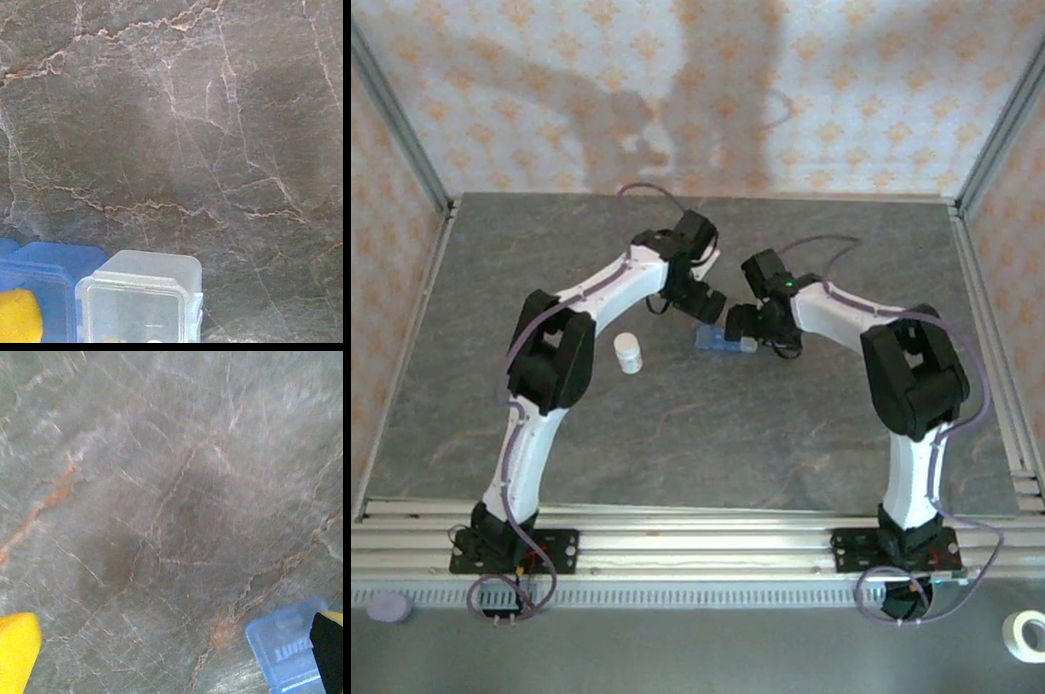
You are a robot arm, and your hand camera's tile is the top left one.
Query: relative position of the containers at pixel (30, 288) wrt fingertips in gripper coords
A rough figure will do.
Result: 0.04 metres left, 0.00 metres up, 0.00 metres forward
